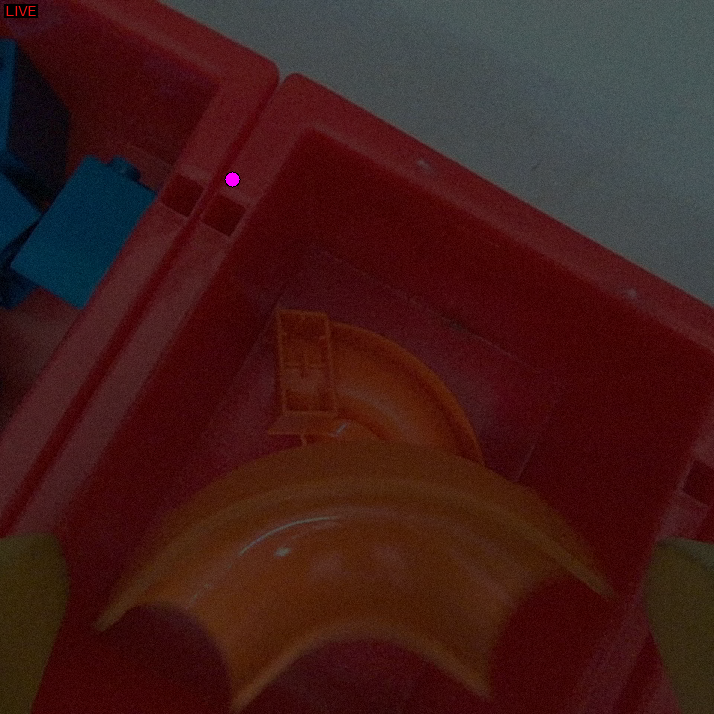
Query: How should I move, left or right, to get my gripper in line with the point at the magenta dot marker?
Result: left
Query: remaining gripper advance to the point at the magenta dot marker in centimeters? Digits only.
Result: 5
